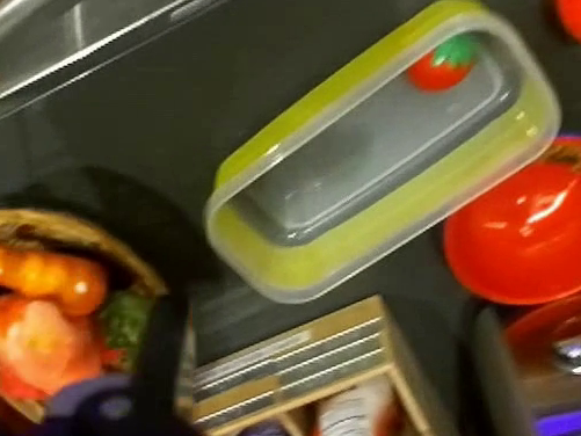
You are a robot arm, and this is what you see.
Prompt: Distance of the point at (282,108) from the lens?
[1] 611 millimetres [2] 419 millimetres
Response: 1

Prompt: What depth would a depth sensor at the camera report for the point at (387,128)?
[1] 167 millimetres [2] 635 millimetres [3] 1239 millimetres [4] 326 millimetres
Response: 2

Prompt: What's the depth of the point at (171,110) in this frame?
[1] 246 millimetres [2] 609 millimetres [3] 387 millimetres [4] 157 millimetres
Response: 2

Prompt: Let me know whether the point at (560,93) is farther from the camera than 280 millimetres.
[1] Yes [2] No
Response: 1

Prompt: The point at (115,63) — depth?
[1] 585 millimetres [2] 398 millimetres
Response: 1

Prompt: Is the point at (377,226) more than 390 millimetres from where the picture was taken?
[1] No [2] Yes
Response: 2

